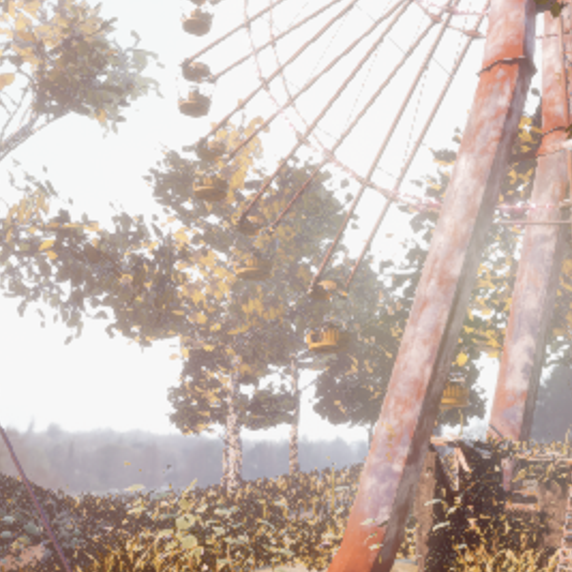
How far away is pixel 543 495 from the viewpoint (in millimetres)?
19564

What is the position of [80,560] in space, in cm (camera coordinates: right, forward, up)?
(-804, 3172, -1074)

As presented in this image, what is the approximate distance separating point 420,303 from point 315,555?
10208mm

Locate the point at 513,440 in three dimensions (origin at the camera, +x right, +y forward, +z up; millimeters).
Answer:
(8521, 25727, -5537)

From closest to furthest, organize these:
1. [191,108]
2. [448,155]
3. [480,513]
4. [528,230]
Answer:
[480,513] < [528,230] < [448,155] < [191,108]

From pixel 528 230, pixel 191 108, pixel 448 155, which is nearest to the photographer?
pixel 528 230

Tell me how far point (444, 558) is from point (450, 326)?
6.71m

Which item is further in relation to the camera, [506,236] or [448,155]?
[506,236]

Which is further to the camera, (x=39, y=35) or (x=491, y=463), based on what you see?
(x=39, y=35)

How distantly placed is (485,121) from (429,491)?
38.0ft

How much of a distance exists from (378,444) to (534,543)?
500 cm

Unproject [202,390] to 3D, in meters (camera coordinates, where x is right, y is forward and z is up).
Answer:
(-6.66, 62.44, -8.32)

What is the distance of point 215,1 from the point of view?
1542 inches

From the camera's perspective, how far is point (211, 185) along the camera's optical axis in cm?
3361

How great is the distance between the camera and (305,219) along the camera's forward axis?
5906 cm

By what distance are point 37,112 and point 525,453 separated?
121ft

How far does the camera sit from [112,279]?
1758 inches

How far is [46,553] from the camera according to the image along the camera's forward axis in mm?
33204

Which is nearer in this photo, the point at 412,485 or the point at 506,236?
the point at 412,485

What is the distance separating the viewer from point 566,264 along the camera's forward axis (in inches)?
1214

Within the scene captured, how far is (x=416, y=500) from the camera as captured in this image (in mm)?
22015

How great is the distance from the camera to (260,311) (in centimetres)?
5476

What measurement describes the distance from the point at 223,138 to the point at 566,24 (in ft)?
143
